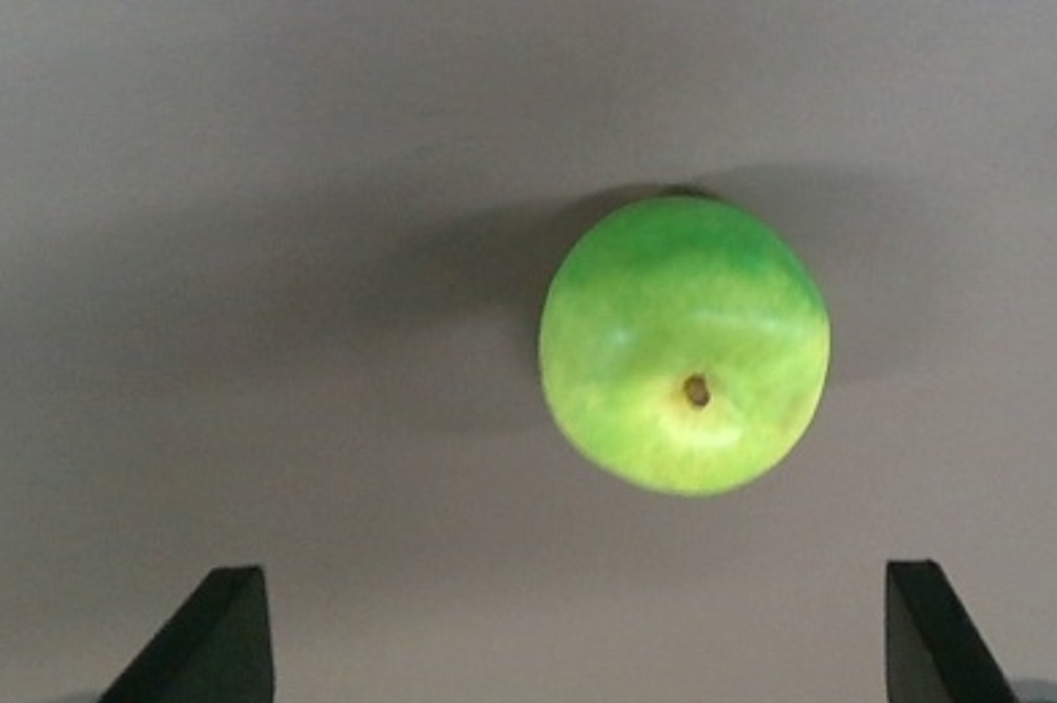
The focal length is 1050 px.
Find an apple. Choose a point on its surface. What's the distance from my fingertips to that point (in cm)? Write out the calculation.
Where the fingertips would meet: at (578, 582), depth ≈ 16.4 cm
Apple: at (682, 336), depth ≈ 27.0 cm
Forward = object depth - fingertip depth = 27.0 - 16.4 = 10.6 cm
Right of the fingertips ≈ 2.0 cm
Down from the fingertips ≈ -2.5 cm
Total distance = √(forward² + right² + down²) = √(10.6² + 2.0² + (-2.5)²) = 11.1 cm
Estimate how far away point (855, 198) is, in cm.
32.3
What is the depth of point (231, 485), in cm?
35.4
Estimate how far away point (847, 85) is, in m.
0.309
